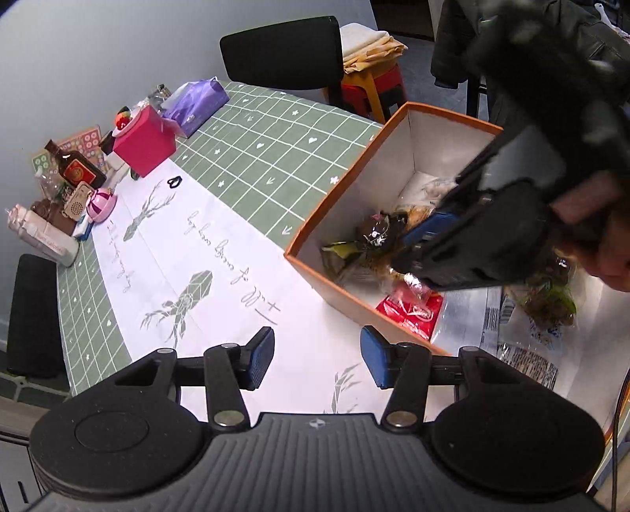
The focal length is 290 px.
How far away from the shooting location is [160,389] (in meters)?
0.068

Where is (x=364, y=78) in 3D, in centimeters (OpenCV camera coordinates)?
(15.7, -60.4, 81.4)

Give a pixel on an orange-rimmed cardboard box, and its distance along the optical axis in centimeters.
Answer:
(347,185), 25.1 centimeters

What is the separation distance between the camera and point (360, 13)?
37.63 inches

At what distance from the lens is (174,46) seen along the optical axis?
0.651 m

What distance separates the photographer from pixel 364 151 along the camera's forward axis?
249 millimetres

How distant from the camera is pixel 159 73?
68.0 cm

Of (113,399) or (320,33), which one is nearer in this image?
(113,399)

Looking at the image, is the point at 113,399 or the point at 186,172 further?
the point at 186,172

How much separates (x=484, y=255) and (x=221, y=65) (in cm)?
103.8

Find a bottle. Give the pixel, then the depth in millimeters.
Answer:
(75, 169), 639 millimeters

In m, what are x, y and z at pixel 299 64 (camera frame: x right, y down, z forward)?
(-0.039, -0.459, 0.567)

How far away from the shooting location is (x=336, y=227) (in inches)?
10.44

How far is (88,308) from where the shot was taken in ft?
1.597

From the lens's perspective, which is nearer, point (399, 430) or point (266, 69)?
point (399, 430)

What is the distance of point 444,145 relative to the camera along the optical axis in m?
0.280

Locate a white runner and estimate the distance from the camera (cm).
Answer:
(189, 252), 43.3 cm

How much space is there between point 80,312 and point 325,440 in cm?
69.1

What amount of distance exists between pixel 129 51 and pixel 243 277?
816 mm

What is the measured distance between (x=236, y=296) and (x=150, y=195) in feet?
1.232
